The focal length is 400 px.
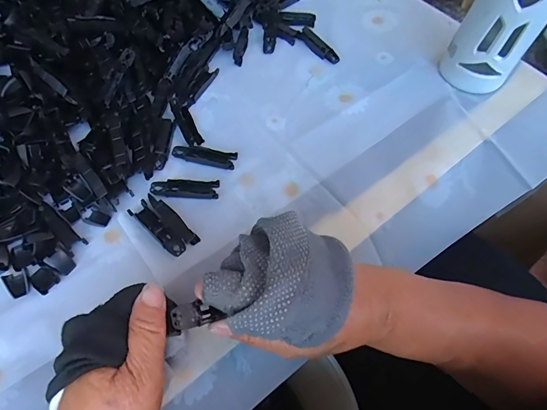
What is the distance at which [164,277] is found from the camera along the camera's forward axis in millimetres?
335

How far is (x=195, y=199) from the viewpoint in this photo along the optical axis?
0.373 metres

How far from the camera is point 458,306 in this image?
0.295m

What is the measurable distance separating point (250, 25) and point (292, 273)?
0.365 m

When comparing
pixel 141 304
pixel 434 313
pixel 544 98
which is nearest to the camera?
pixel 141 304

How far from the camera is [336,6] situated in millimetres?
529

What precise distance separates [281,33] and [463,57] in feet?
0.675

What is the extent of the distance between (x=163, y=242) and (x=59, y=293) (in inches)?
3.74

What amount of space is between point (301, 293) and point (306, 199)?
0.536 feet

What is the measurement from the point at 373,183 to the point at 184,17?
0.934 feet

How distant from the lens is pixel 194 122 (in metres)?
0.416

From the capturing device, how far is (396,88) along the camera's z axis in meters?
0.452

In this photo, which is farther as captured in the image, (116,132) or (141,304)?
(116,132)

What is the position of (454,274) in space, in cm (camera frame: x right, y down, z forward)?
(17.1, 6.6, 39.8)

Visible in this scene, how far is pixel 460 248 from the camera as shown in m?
0.404

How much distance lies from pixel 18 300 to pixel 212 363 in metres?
0.169

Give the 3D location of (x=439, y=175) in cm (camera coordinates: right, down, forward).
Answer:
(16.2, -2.9, 41.0)

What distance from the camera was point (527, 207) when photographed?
64.6cm

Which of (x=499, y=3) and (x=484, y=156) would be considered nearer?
(x=499, y=3)

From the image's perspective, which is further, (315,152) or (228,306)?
(315,152)

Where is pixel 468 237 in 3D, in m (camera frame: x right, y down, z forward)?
(0.187, 0.031, 0.405)

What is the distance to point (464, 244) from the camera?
0.404 meters

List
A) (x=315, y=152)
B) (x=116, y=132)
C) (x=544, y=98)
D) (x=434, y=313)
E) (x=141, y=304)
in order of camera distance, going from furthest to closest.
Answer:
1. (x=544, y=98)
2. (x=315, y=152)
3. (x=116, y=132)
4. (x=434, y=313)
5. (x=141, y=304)
